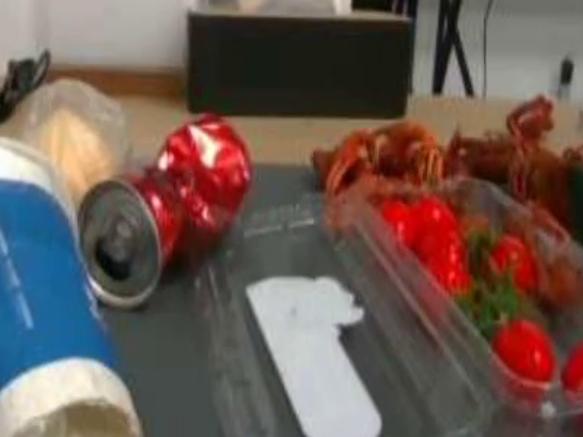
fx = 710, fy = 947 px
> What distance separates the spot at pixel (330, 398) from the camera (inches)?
12.7
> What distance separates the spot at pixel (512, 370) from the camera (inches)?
12.9
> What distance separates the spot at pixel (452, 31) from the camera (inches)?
84.0
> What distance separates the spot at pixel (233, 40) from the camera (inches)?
27.2
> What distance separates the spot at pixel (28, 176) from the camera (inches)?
11.3
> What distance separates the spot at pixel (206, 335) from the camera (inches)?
13.8
